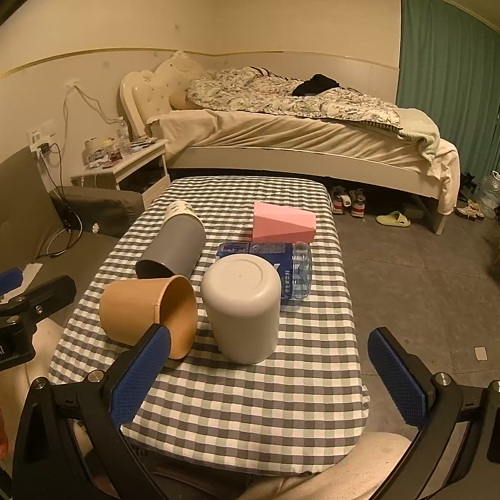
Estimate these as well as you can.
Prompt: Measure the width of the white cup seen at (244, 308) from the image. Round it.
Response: 6 cm

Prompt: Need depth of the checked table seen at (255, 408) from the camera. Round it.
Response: 20 cm

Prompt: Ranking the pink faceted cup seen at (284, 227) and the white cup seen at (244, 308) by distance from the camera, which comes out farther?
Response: the pink faceted cup

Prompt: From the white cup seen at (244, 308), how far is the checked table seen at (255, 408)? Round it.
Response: 11 cm

